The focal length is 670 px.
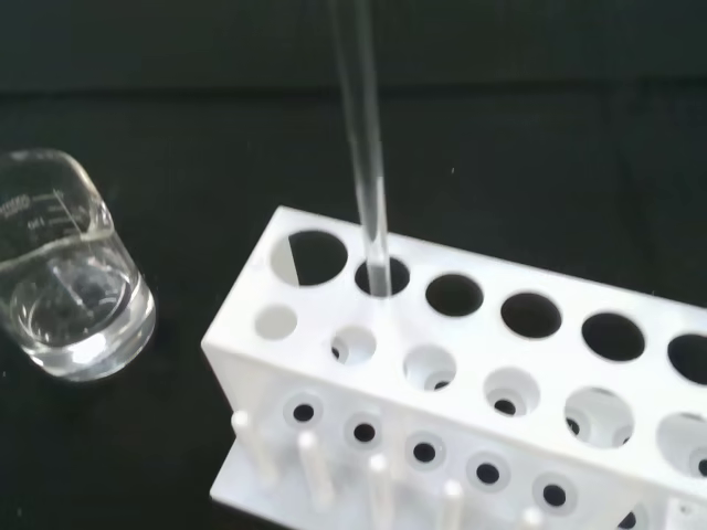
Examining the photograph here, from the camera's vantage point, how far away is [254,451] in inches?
10.34

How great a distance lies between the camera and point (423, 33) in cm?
48.9

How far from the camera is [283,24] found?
0.504 m

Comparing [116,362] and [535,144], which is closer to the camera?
[116,362]

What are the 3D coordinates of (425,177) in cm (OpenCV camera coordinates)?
(4.2, -5.4, 40.6)

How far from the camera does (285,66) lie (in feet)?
1.561

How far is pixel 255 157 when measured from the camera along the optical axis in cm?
42.4

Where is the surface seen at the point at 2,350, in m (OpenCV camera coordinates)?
(-0.182, 0.044, 0.350)

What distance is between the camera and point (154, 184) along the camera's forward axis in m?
0.414

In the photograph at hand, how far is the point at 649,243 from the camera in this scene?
1.207ft

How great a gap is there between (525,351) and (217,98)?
307 mm

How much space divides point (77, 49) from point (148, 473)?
1.107 feet

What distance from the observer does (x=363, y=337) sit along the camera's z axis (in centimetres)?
24.8

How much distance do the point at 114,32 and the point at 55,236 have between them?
0.782 ft

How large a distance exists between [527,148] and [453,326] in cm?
20.8

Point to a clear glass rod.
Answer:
(365, 142)

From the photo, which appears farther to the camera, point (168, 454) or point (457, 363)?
point (168, 454)

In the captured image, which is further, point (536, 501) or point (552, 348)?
point (536, 501)
